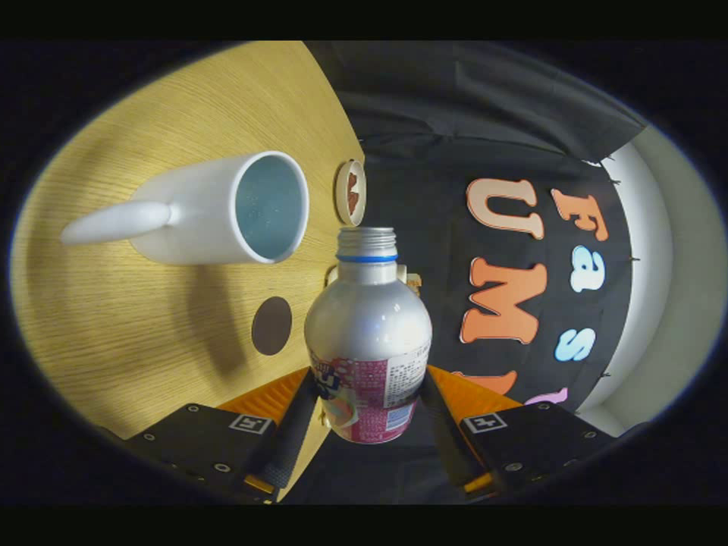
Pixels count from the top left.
Distance from camera: which is greater, the white mug located at [220, 208] or the dark brown round coaster located at [271, 325]?
A: the dark brown round coaster
B: the white mug
Answer:
A
Checking: how far is the silver bottle located at [366, 325] from my camera right now?
A: 10 cm
B: 7 cm
Answer:
A
the depth at the spot at [381, 447]?
A: 31 cm
B: 139 cm
C: 66 cm
Answer:
C
distance from camera to the spot at [252, 208]?
A: 15 cm
B: 24 cm
Answer:
A
What's the distance to the spot at [508, 245] from the camera position?
A: 51 cm
B: 74 cm
C: 24 cm
D: 35 cm
Answer:
B
What's the length of the vector from the silver bottle located at [366, 325] to the white mug located at [220, 208]?
A: 3 cm
B: 6 cm
C: 14 cm
D: 9 cm
Answer:
D
